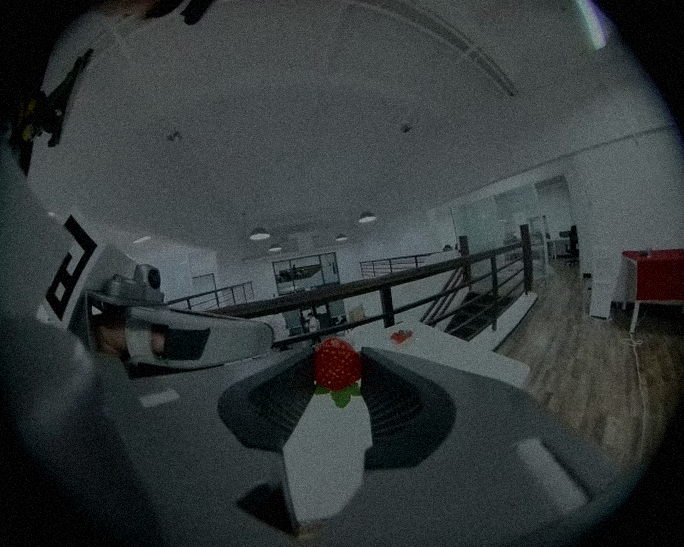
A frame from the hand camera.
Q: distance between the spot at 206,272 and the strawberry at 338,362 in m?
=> About 6.02 m
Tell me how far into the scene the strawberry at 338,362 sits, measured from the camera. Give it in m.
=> About 0.10 m
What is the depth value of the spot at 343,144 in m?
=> About 2.89 m
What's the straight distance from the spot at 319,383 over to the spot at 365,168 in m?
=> About 4.66 m
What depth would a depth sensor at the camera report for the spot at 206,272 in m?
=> About 4.26 m
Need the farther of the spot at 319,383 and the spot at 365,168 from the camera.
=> The spot at 365,168
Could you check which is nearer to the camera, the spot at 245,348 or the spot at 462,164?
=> The spot at 245,348
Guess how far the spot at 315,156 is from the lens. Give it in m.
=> About 3.07 m
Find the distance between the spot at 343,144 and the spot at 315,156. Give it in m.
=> About 0.65 m
